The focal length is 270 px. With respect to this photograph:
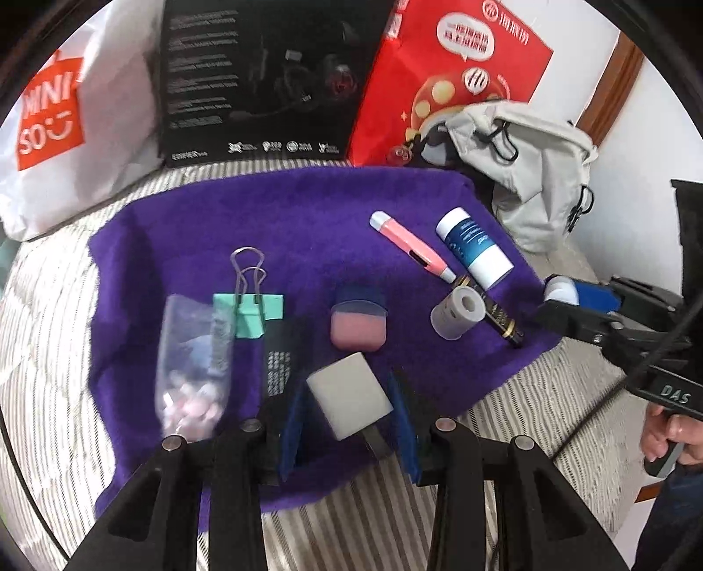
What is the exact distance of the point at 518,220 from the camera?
0.274m

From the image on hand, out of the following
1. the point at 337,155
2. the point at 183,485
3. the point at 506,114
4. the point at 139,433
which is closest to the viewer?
the point at 183,485

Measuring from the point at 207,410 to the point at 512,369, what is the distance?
0.180 metres

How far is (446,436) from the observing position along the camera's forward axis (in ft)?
0.232

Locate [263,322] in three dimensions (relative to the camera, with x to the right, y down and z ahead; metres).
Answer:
(-0.048, 0.010, 0.150)

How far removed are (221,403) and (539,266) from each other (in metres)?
0.379

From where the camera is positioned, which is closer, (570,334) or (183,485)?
(183,485)

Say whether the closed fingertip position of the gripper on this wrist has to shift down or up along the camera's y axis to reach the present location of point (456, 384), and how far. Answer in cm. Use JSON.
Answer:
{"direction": "down", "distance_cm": 2.1}

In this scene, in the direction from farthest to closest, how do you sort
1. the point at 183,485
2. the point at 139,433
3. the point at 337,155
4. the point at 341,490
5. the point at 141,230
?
the point at 337,155, the point at 141,230, the point at 341,490, the point at 139,433, the point at 183,485

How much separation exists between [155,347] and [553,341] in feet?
0.966

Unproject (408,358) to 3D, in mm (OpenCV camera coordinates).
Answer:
(41, 36, 174)

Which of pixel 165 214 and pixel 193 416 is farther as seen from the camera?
pixel 165 214

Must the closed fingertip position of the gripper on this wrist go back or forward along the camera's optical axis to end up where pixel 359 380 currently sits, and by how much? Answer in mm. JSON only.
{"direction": "back", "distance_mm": 26}

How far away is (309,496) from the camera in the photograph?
0.354 ft

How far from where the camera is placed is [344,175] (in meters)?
0.218

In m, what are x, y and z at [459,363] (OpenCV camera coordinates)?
(0.082, 0.043, 0.181)

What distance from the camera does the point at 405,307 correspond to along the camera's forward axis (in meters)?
0.195

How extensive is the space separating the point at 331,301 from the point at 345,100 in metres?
0.214

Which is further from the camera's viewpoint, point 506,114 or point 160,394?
point 506,114

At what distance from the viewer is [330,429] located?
0.327 ft

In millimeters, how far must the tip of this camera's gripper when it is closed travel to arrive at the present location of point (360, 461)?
44

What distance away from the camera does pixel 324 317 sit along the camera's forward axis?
0.572ft

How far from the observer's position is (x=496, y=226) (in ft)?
0.786

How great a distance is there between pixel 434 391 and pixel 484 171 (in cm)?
22.6

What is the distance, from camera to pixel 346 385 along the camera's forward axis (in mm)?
103

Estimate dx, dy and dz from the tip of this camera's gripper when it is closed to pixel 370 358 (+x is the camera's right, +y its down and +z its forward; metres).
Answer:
(0.015, -0.001, 0.037)

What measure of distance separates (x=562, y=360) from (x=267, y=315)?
0.943 ft
